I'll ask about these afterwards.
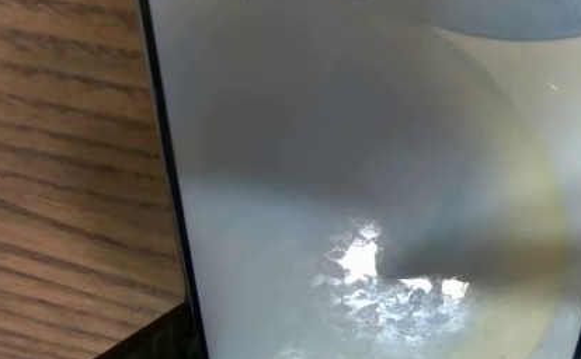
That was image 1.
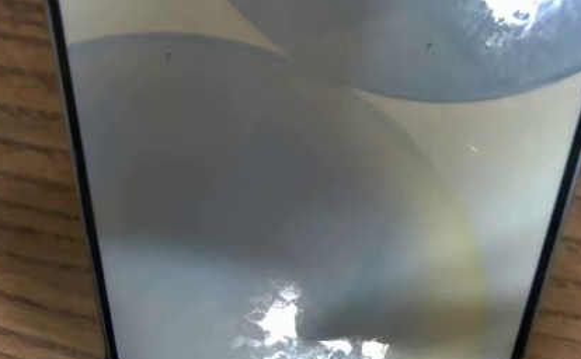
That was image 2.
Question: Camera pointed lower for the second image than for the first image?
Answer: No

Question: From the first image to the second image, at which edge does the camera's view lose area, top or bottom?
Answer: Bottom

